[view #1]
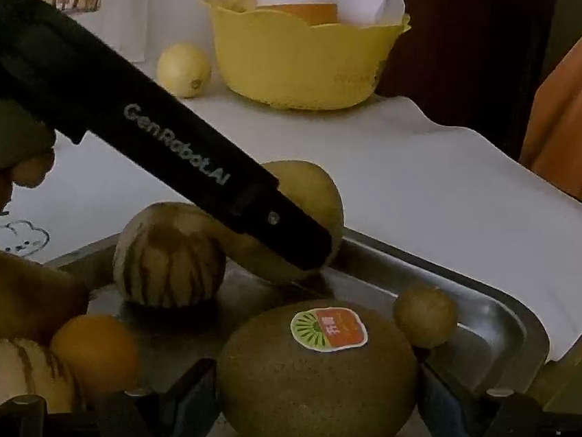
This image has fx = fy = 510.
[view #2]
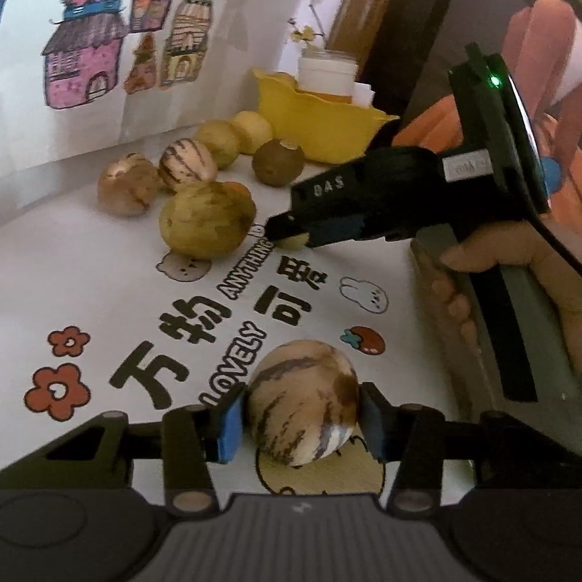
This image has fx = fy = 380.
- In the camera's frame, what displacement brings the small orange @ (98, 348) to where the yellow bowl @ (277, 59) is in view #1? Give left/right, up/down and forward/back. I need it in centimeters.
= 3.7 right / 20.0 up / 27.4 forward
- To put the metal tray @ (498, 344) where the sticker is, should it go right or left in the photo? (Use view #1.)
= left
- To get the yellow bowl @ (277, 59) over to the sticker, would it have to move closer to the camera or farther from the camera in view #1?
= closer
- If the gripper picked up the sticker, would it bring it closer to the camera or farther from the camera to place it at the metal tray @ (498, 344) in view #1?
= farther
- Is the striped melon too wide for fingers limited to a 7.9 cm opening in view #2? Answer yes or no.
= no
